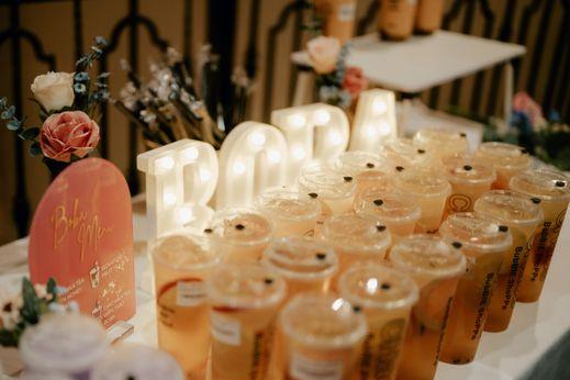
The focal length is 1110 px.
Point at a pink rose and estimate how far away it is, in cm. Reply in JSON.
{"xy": [68, 135], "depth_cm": 140.8}
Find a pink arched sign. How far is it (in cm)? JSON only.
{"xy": [86, 241], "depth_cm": 143.7}
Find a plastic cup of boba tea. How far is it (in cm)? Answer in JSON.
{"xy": [381, 338], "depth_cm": 127.9}
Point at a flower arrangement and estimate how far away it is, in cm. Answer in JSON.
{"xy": [56, 110], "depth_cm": 144.1}
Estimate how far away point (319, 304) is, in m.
1.255
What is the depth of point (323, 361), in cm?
119.1
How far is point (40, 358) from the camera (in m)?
1.187
